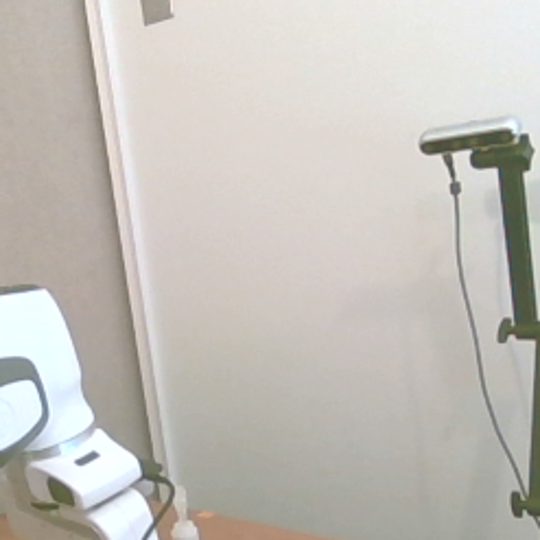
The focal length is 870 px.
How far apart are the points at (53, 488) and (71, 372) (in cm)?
9.6
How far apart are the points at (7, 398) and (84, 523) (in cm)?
14.4
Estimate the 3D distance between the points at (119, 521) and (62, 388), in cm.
11.7
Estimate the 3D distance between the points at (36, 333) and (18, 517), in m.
0.220
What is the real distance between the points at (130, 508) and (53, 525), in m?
0.106
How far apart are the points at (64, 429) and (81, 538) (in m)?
0.098
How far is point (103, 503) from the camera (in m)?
0.699
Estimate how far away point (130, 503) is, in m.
0.704
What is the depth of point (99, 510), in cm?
69.3
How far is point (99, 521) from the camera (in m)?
0.688
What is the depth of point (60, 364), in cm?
70.4
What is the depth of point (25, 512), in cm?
81.1
